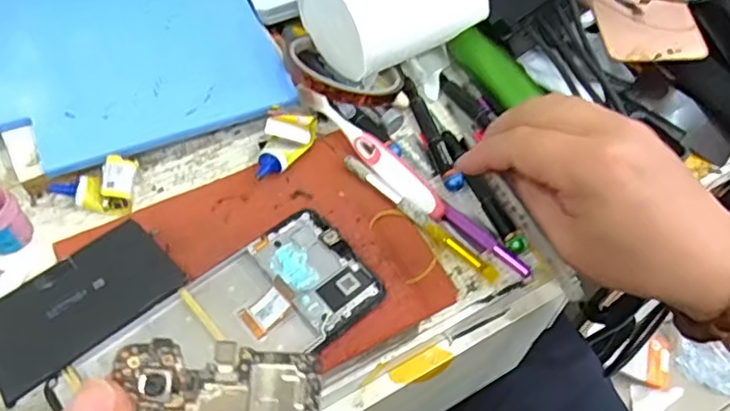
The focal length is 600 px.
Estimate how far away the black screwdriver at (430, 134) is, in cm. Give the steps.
Opposite edges: (403, 84), (459, 190)
Actual span parallel to the image plane ≈ 8.5 cm
Span in the image = √((459 − 403)² + (190 − 84)²) = 120 px
Distance from the camera = focal length × actual span / span in the image = 600 × 8.5 / 120 = 42.5 cm
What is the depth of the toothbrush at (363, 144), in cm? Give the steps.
Opposite edges: (300, 84), (442, 216)
Actual span parallel to the image plane ≈ 13.0 cm
Span in the image = √((442 − 300)² + (216 − 84)²) = 194 px
Distance from the camera = focal length × actual span / span in the image = 600 × 13.0 / 194 = 40.2 cm
